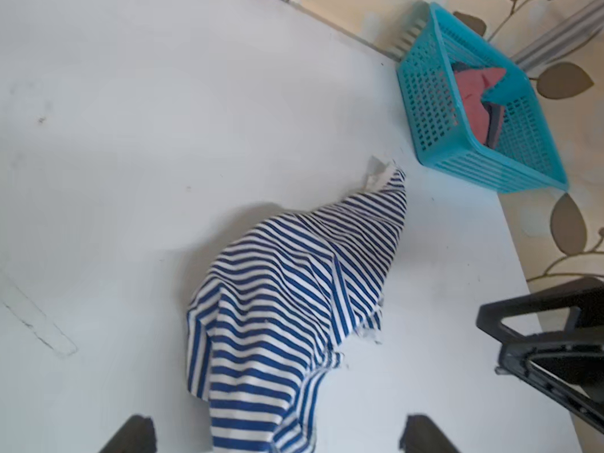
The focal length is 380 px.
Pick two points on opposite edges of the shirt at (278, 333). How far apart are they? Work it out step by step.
Physical size ≈ 13.6 cm
Edges: (199, 286), (336, 368)
Size in the image = √((336 - 199)² + (368 - 286)²) = 160 px
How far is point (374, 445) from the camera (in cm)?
39.0
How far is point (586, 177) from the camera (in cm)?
71.0
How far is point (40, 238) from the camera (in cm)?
28.1
